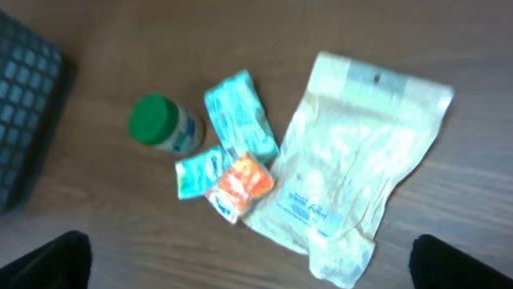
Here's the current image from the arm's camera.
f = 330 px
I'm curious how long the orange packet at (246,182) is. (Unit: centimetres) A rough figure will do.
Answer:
Roughly 7 centimeters.
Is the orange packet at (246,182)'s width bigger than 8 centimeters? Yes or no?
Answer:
No.
